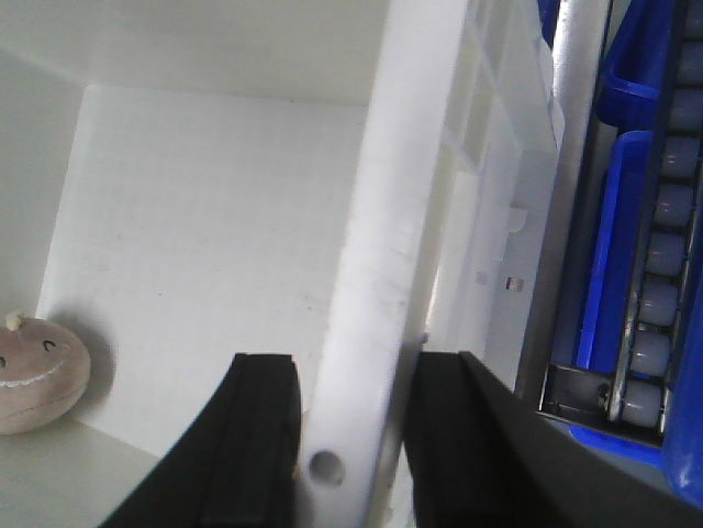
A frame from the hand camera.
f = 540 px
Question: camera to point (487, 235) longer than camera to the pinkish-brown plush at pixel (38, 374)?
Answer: no

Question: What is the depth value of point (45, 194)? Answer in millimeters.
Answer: I'd estimate 431 millimeters.

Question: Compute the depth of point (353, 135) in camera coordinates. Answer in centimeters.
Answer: About 36.7 centimeters.

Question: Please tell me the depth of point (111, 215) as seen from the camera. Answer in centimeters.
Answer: 42.9 centimeters or so.

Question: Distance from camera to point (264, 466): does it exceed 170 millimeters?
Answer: no

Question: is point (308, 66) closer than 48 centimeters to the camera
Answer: yes

